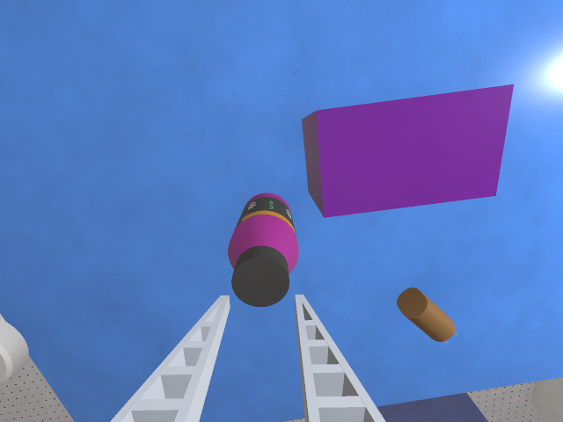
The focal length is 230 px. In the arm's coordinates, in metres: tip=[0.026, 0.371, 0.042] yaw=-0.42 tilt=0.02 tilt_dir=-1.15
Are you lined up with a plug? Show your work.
Plug: at (426, 315)
Going straight down, the gripper lands at: (263, 287)
Error right in the picture ≈ 0.149 m
Error up in the picture ≈ -0.071 m
Picture right, in the arm's axes = (cos(yaw), sin(yaw)) = (cos(-0.42), sin(-0.42)) = (0.913, -0.408)
Picture up, in the arm's axes = (-sin(yaw), cos(yaw)) = (0.408, 0.913)
Move = error right × picture right + error up × picture up = 0.149 × (0.913, -0.408) + (-0.071) × (0.408, 0.913) = (0.107, -0.126) m
New position = tip + move = (0.026, 0.371) + (0.107, -0.126) = (0.133, 0.245) m
Length of the move = √(0.107² + (-0.126)²) = 0.165 m
Lined up (within 0.02 m)? 0.165 ≥ 0.02, so no
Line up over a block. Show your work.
Block: at (406, 151)
Going straight down, the gripper lands at: (263, 287)
Error right in the picture ≈ 0.085 m
Error up in the picture ≈ 0.081 m
Picture right, in the arm's axes = (cos(yaw), sin(yaw)) = (cos(-0.42), sin(-0.42)) = (0.913, -0.408)
Picture up, in the arm's axes = (-sin(yaw), cos(yaw)) = (0.408, 0.913)
Move = error right × picture right + error up × picture up = 0.085 × (0.913, -0.408) + 0.081 × (0.408, 0.913) = (0.111, 0.039) m
New position = tip + move = (0.026, 0.371) + (0.111, 0.039) = (0.137, 0.410) m
Length of the move = √(0.111² + 0.039²) = 0.118 m
Lined up already (within 0.02 m)? 0.118 ≥ 0.02, so no
